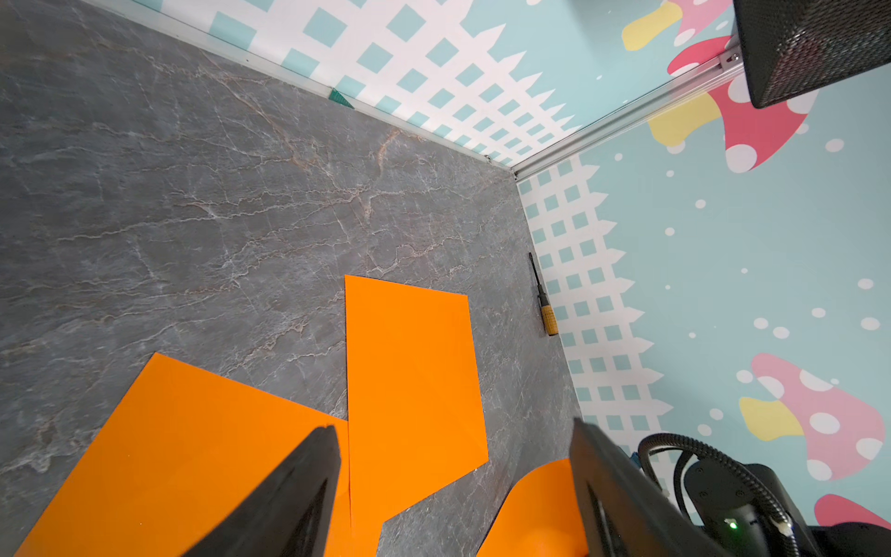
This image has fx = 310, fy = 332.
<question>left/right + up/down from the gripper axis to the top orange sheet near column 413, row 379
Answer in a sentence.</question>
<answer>Move the gripper 1.5 inches left and 5.8 inches down.</answer>
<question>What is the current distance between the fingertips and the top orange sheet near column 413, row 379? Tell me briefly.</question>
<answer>Something like 9.0 inches.</answer>
